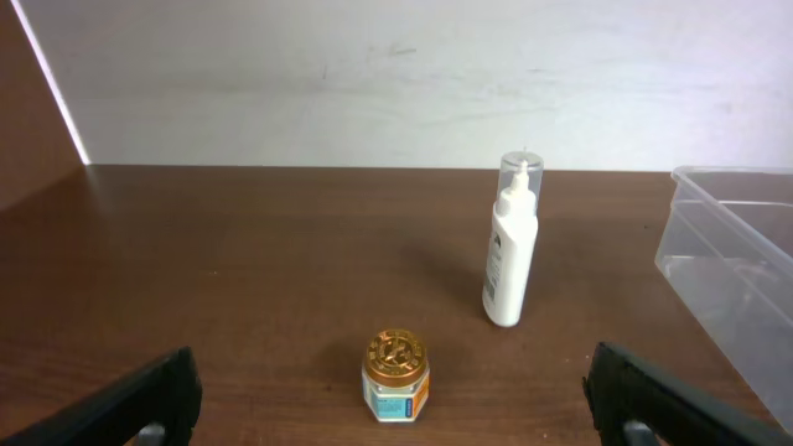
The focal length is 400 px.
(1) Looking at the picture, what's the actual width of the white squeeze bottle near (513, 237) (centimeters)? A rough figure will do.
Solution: about 3 centimeters
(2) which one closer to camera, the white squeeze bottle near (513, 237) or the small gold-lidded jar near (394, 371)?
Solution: the small gold-lidded jar
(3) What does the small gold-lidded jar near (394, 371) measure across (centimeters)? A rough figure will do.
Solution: about 4 centimeters
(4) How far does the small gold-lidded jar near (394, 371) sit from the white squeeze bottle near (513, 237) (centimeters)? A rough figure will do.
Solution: about 13 centimeters
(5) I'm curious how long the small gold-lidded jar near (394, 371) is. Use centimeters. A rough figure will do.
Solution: about 6 centimeters
